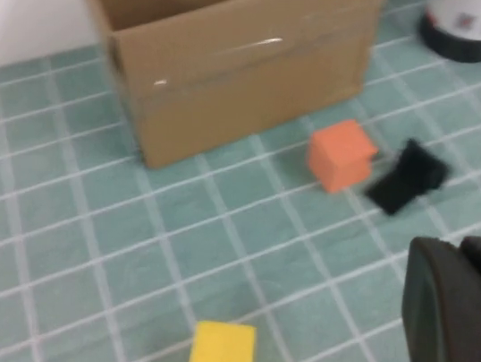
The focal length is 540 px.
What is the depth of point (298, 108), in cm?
45.4
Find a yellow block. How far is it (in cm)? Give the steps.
Location: (222, 348)
Endpoints: (191, 345), (254, 351)
Span in the image = √((254 - 191)² + (351 - 345)²) = 63 px
Real span ≈ 3.7 cm
Depth = focal length × real span / span in the image = 540 × 3.7 / 63 = 31.7 cm
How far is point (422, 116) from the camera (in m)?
0.462
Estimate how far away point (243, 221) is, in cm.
40.6
